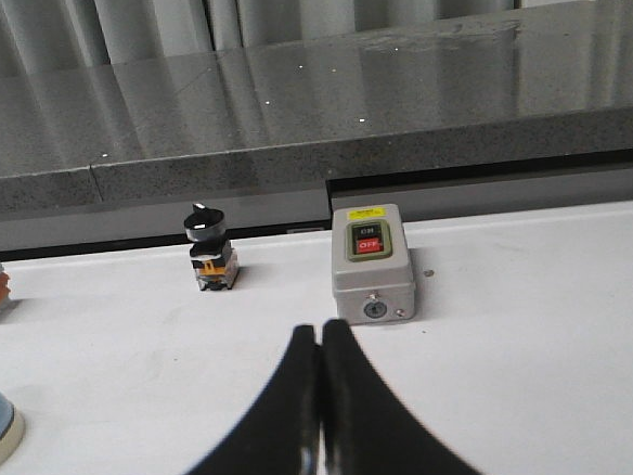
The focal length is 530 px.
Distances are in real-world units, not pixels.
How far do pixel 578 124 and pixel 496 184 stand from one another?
86mm

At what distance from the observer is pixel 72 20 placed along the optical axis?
1068 mm

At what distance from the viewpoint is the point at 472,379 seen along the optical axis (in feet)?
1.11

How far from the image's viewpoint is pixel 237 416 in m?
0.34

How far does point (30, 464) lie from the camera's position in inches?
13.02

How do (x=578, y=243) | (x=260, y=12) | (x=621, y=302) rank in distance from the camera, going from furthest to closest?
1. (x=260, y=12)
2. (x=578, y=243)
3. (x=621, y=302)

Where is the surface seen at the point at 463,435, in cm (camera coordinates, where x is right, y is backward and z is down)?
(8.2, -30.4, 11.0)

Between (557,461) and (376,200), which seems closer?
(557,461)

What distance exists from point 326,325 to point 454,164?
1.313 feet

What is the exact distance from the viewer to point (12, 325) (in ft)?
1.53

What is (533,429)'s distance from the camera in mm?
300

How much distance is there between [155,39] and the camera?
1085mm

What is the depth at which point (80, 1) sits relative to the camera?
3.420 feet

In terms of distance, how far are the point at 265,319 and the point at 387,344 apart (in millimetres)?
102

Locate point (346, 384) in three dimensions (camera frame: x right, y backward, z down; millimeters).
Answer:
(5, -86, 23)

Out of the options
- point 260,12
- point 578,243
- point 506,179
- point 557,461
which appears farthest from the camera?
point 260,12

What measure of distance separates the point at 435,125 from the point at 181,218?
26.7 cm

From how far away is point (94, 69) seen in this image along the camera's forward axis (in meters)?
1.05

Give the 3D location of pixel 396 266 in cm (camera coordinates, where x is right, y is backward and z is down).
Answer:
(5.5, -37.2, 2.0)

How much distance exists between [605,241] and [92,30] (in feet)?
3.36

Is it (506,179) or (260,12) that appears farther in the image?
(260,12)

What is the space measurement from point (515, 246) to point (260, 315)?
0.733 feet
